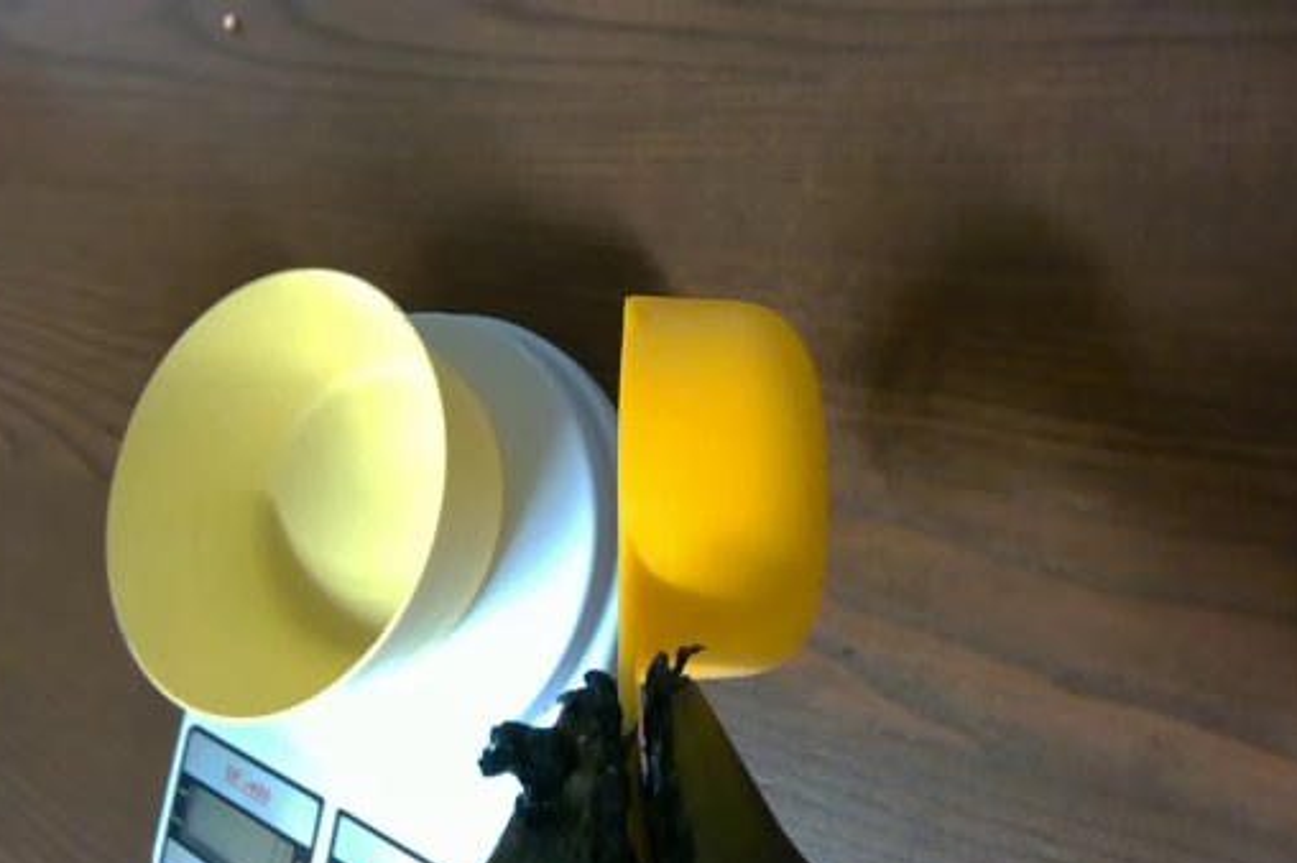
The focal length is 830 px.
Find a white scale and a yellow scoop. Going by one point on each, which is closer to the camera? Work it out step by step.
White scale: pixel (338, 815), depth ≈ 25.7 cm
Yellow scoop: pixel (723, 437), depth ≈ 12.4 cm
Compare the depths: 12.4 < 25.7
Closer to the camera: yellow scoop
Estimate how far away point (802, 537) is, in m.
0.124
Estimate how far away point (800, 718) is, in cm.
22.5
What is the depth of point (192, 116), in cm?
40.8
